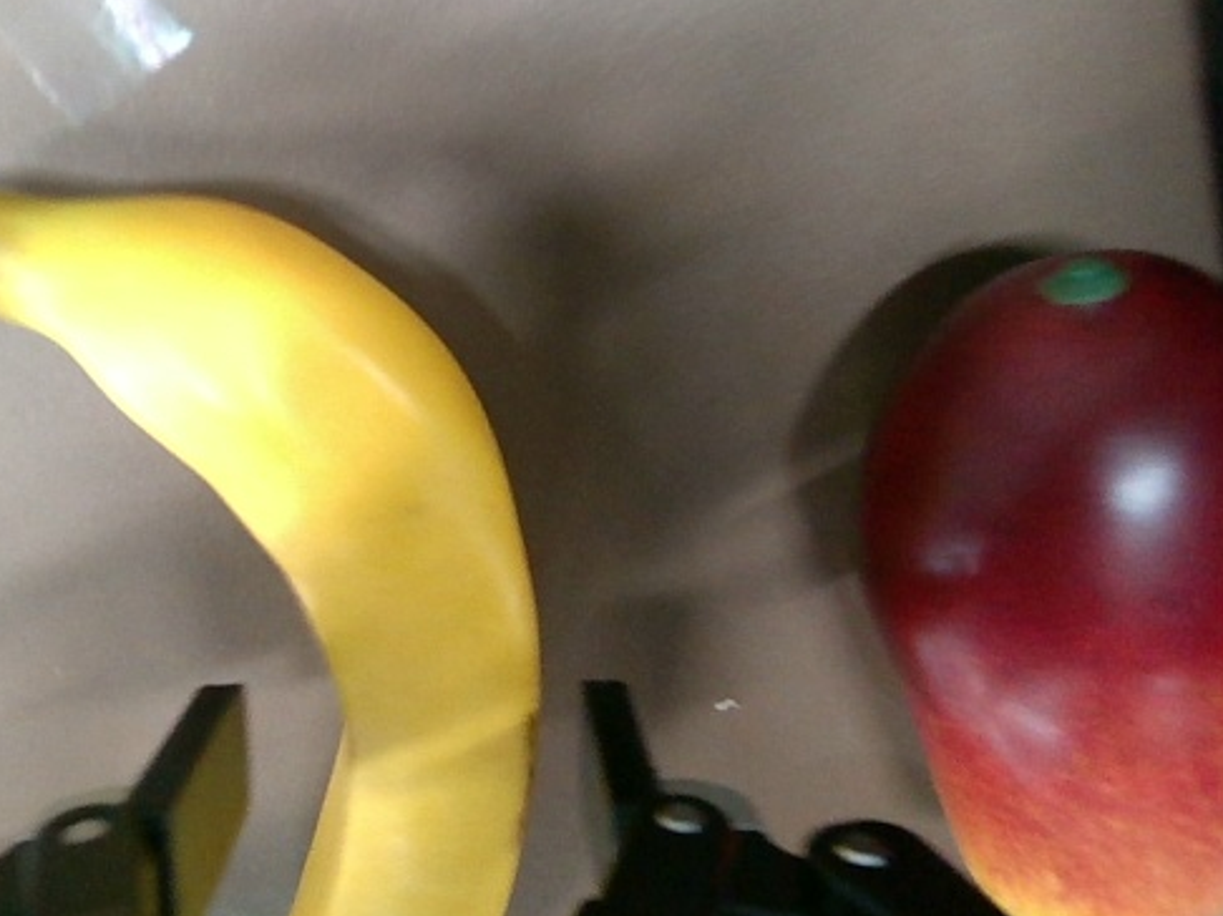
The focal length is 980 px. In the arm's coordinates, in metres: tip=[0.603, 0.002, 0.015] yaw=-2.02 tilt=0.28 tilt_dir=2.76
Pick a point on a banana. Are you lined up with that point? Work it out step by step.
Banana: pixel (247, 346)
Where the gripper would land: (414, 731)
Error right in the picture ≈ -0.018 m
Error up in the picture ≈ 0.075 m
Picture right, in the arm's axes = (cos(yaw), sin(yaw)) = (cos(-2.02), sin(-2.02)) = (-0.434, -0.901)
Picture up, in the arm's axes = (-sin(yaw), cos(yaw)) = (0.901, -0.434)
Move = error right * picture right + error up * picture up = -0.018 * (-0.434, -0.901) + 0.075 * (0.901, -0.434) = (0.075, -0.016) m
Target = tip + move = (0.603, 0.002) + (0.075, -0.016) = (0.678, -0.014) m
Distance to move = sqrt(0.075^2 + (-0.016)^2) = 0.077 m
Lined up (within 0.02 m)? 0.077 >= 0.02, so no
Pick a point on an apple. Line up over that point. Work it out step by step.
Apple: pixel (1068, 514)
Where the gripper would land: (414, 731)
Error right in the picture ≈ 0.083 m
Error up in the picture ≈ 0.057 m
Picture right, in the arm's axes = (cos(yaw), sin(yaw)) = (cos(-2.02), sin(-2.02)) = (-0.434, -0.901)
Picture up, in the arm's axes = (-sin(yaw), cos(yaw)) = (0.901, -0.434)
Move = error right * picture right + error up * picture up = 0.083 * (-0.434, -0.901) + 0.057 * (0.901, -0.434) = (0.015, -0.100) m
Target = tip + move = (0.603, 0.002) + (0.015, -0.100) = (0.618, -0.098) m
Distance to move = sqrt(0.015^2 + (-0.100)^2) = 0.101 m
Lined up to begin with (within 0.02 m)? 0.101 >= 0.02, so no
